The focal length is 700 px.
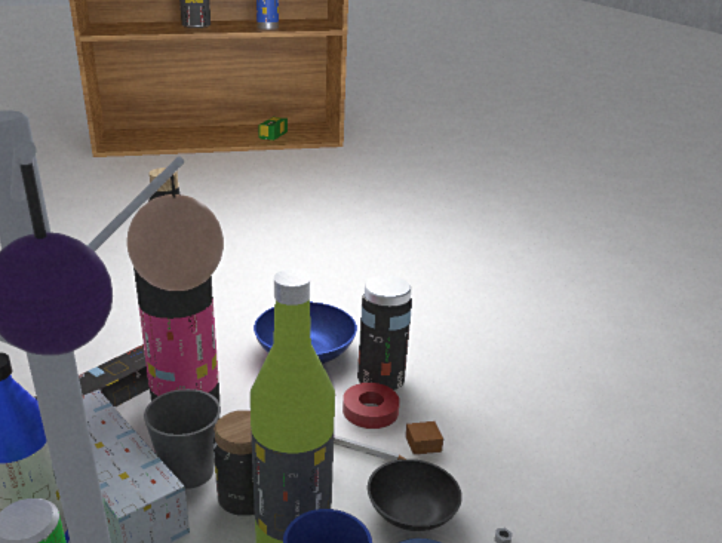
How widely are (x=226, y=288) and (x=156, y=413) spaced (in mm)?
437

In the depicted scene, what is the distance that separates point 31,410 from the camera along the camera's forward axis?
0.604m

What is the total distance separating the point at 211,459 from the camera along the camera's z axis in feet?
2.465

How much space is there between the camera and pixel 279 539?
2.117 ft

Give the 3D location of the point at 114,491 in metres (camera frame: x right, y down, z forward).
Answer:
(-0.238, 0.213, 0.652)

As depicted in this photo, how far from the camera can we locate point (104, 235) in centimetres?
35.7

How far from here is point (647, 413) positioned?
925 mm

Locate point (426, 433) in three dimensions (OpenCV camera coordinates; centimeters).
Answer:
(7.7, 19.2, 83.0)

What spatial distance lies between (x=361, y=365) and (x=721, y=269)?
75.9cm

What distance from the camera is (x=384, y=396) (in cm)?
89.4

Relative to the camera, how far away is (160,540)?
0.669 m

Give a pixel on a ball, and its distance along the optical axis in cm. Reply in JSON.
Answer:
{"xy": [48, 294], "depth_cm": 21.7}

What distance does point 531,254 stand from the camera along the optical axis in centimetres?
134.6
